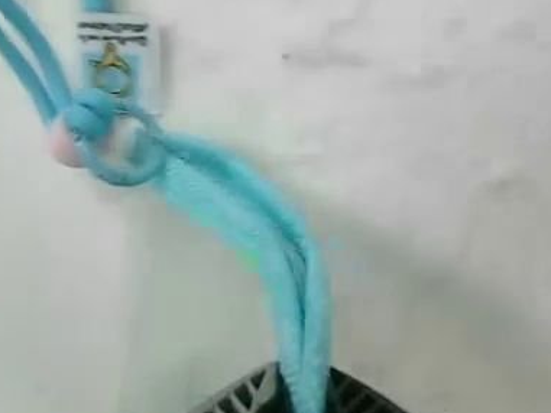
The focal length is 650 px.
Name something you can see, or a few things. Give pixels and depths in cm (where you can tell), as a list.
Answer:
- small white tag [120, 58]: 22.1 cm
- blue cord [243, 224]
- pink bead [65, 145]

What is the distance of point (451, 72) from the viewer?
0.17 metres

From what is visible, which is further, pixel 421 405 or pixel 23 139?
pixel 23 139

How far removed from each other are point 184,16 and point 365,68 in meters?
0.06

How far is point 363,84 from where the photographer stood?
7.26 inches

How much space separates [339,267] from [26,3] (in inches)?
5.52

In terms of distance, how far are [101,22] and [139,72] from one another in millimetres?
19

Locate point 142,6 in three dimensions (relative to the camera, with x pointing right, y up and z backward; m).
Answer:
(-0.042, 0.063, -0.216)

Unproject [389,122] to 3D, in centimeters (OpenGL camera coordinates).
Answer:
(3.2, 2.4, -18.3)

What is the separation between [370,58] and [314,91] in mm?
20

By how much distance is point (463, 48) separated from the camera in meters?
0.17

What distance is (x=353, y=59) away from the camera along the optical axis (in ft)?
0.60

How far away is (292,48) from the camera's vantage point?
0.19 meters

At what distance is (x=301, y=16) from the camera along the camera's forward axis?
18.9 centimetres

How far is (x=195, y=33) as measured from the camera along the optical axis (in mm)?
208

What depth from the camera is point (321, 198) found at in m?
0.20
